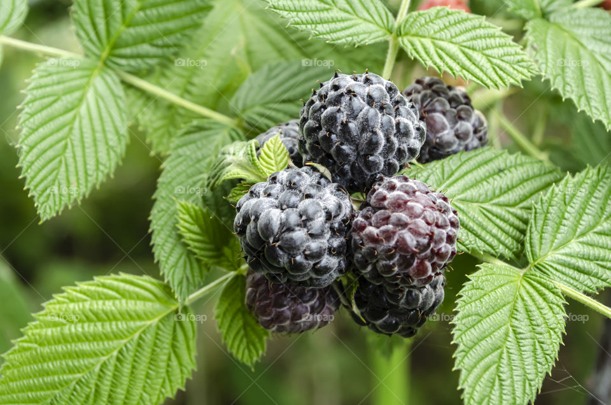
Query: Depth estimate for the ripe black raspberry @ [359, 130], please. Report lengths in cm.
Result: 9.1 cm.
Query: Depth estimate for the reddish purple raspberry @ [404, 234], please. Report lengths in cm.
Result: 8.7 cm.
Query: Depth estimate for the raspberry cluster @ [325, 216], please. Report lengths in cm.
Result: 8.8 cm.
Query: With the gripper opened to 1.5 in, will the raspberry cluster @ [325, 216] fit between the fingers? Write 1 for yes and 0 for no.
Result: 1
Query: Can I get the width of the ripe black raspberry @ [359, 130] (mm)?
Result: 15 mm.
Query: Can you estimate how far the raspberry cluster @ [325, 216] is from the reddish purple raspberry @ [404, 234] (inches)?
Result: 0.4 in.
